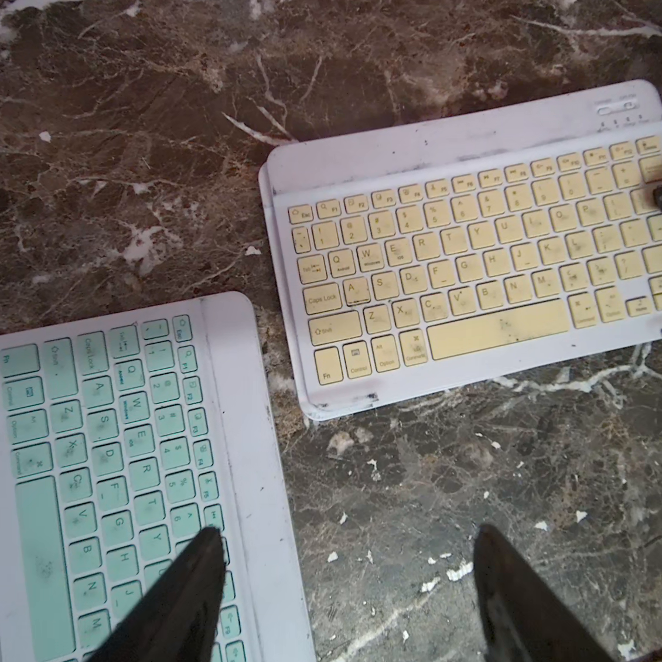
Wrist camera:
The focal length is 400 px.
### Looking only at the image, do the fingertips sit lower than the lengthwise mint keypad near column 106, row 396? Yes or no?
yes

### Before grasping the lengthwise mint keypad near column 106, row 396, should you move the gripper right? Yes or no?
no

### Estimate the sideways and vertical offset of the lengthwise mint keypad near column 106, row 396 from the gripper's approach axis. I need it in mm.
left 130, then down 42

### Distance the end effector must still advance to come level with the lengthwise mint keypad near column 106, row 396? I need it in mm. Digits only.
113

